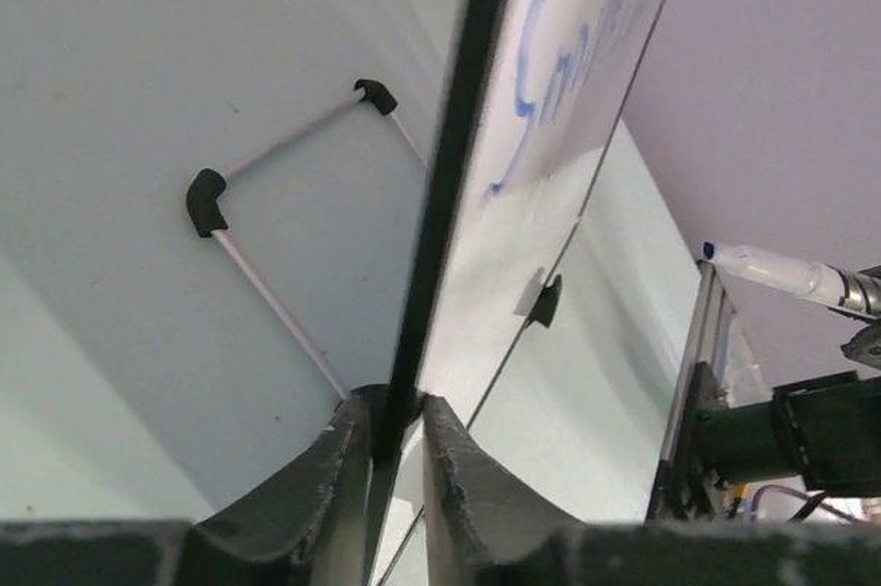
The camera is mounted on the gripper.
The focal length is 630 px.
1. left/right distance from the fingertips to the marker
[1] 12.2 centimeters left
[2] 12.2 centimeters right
2
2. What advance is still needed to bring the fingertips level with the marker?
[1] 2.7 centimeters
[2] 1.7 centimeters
1
